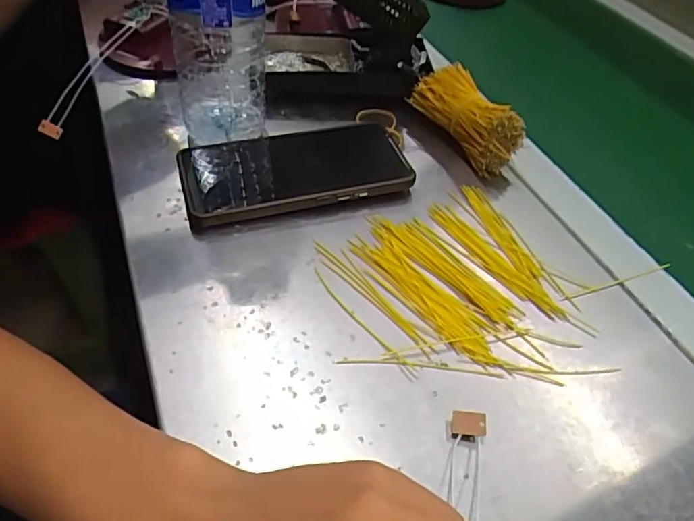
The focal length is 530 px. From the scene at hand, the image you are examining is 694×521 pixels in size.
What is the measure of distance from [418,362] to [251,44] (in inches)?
9.18

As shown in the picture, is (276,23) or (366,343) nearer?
(366,343)

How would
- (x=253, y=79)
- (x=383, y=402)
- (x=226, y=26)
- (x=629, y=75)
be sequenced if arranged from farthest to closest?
(x=629, y=75)
(x=253, y=79)
(x=226, y=26)
(x=383, y=402)

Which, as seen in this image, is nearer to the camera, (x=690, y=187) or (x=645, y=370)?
(x=645, y=370)

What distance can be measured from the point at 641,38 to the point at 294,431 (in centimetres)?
74.9

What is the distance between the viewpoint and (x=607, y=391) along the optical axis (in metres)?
0.293

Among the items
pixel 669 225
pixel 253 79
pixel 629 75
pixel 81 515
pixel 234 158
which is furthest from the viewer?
pixel 669 225

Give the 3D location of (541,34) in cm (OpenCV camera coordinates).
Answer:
(26.9, -31.4, 73.8)

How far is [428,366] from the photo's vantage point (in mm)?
297

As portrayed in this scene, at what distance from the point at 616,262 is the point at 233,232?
0.861 feet

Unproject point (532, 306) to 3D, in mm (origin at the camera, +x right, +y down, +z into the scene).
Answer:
(116, 29, 331)

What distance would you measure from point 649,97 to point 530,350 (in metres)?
0.666

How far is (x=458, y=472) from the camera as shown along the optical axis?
10.18 inches

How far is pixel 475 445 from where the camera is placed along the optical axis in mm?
267

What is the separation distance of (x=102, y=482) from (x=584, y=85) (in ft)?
2.745

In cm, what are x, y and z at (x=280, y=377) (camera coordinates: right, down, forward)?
(-3.5, 6.2, 28.3)

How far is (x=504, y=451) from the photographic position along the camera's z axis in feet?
0.873

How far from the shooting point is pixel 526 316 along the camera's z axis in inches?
12.83

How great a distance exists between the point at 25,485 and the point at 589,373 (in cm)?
28.3

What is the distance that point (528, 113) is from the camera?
2.808ft

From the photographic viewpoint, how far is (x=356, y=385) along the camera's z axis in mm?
285

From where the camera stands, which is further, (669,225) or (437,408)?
(669,225)

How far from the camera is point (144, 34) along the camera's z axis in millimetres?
520
